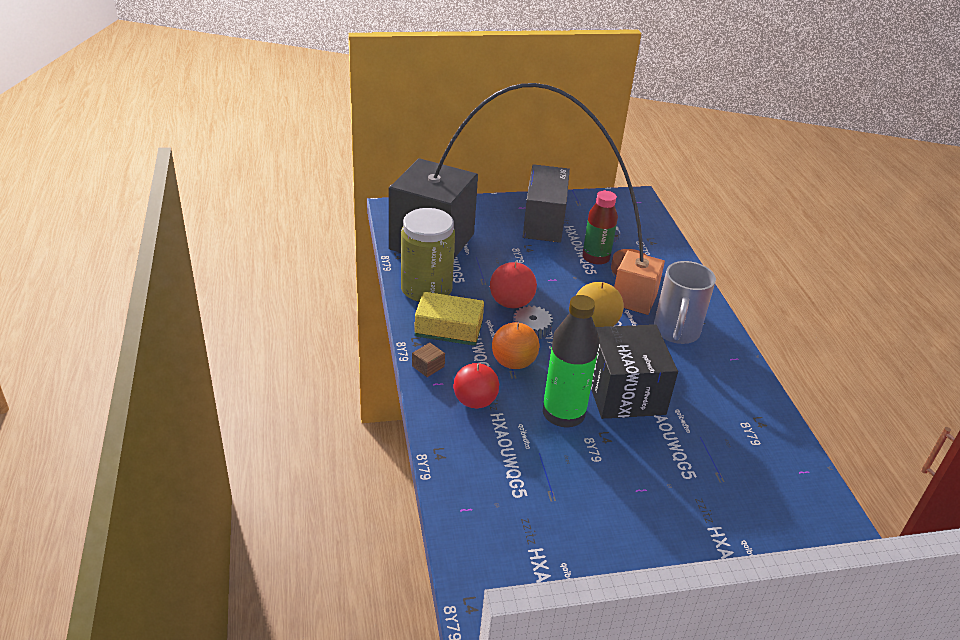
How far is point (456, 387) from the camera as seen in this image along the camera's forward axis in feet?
3.757

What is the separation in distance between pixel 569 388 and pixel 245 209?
6.776ft

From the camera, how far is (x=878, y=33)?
3422 mm

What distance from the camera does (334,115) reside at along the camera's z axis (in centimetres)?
348.6

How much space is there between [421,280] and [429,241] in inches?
2.70

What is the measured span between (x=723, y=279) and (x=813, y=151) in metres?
1.062

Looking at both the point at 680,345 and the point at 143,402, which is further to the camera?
the point at 680,345

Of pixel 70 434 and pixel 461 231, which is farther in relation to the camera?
pixel 70 434

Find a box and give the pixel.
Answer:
(632, 372)

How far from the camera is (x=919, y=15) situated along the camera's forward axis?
335.1 centimetres

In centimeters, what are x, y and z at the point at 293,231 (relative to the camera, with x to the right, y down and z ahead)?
(-59.8, -28.4, 283.3)

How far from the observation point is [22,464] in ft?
6.642

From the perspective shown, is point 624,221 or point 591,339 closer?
point 591,339

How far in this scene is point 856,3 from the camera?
3.374 m

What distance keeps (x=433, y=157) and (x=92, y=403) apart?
1101mm

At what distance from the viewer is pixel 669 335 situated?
50.96 inches

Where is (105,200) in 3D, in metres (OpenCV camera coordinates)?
(-1.232, -0.393, 2.907)

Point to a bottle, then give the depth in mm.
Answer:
[600, 229], 1402 mm

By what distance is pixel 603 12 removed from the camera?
3603 millimetres
